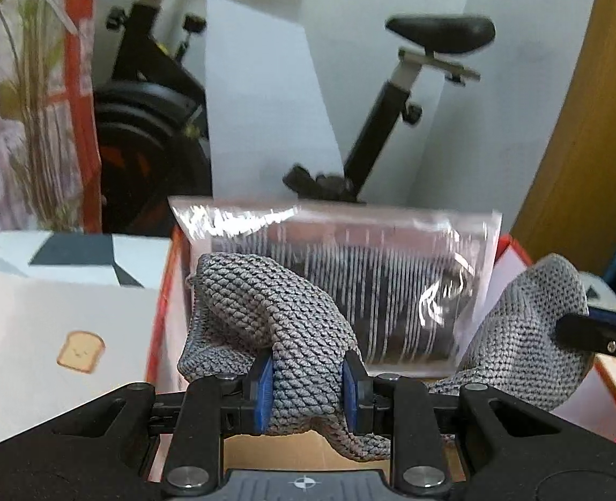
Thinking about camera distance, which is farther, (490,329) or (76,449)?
(490,329)

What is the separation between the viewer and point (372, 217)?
29.7 centimetres

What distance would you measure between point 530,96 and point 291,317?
83.0 centimetres

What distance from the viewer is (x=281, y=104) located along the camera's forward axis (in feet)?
2.80

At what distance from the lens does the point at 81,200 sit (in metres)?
0.66

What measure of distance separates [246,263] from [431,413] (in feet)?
0.28

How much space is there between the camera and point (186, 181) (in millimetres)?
877

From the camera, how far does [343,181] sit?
2.586 feet

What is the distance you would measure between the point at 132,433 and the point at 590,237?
93.7cm

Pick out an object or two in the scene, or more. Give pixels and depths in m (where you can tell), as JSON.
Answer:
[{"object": "exercise bike", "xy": [153, 79], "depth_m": 0.762}, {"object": "grey knitted cloth", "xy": [281, 325], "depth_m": 0.135}, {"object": "clear plastic bag", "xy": [351, 271]}, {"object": "open red-and-white box", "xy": [161, 320], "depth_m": 0.203}, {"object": "white printed tablecloth", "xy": [19, 331], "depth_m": 0.305}, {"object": "potted plant", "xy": [35, 126], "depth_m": 0.473}]

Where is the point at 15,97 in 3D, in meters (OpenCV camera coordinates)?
(-0.393, -0.211, 0.405)

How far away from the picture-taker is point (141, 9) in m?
0.67

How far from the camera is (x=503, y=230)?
806 mm

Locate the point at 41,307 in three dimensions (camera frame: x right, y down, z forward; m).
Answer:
(-0.268, 0.055, 0.336)

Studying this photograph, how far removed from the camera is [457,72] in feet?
2.67

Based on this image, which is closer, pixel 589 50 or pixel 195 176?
pixel 589 50

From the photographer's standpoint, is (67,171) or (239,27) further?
(239,27)

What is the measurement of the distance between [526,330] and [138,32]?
84.8cm
